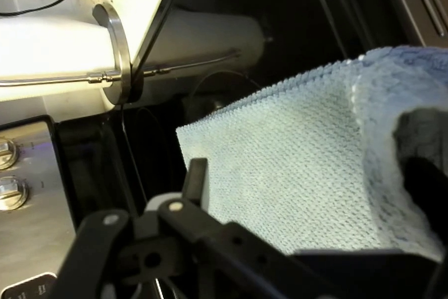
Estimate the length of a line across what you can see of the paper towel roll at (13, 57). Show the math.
Actual size ~ 11.9 cm
Edge pixels: (9, 18), (19, 98)
Size in the image = sqrt((19 - 9)**2 + (98 - 18)**2) = 81 px
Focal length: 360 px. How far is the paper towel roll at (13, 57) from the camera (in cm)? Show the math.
Depth = focal length * actual size / size in the image = 360 * 11.9 / 81 = 52.9 cm
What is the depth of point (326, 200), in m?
0.245
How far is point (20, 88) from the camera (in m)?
0.514
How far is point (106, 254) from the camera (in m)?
0.094
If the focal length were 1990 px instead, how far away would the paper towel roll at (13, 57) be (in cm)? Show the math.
Depth = focal length * actual size / size in the image = 1990 * 11.9 / 81 = 292.4 cm
